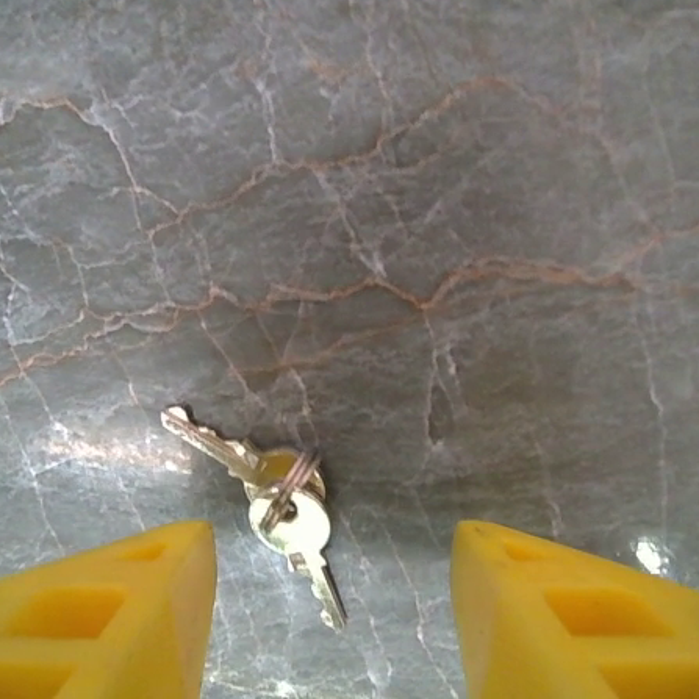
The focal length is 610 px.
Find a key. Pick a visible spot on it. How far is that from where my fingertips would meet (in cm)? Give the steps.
Where the fingertips would meet: at (334, 548), depth ≈ 9.3 cm
Key: at (243, 463), depth ≈ 10.3 cm
Forward = object depth - fingertip depth = 10.3 - 9.3 = 1.0 cm
Right of the fingertips ≈ -1.5 cm
Down from the fingertips ≈ -1.1 cm
Total distance = √(forward² + right² + down²) = √(1.0² + (-1.5)² + (-1.1)²) = 2.1 cm
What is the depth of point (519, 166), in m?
0.088
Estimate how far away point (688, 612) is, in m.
0.064
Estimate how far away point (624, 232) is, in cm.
8.8
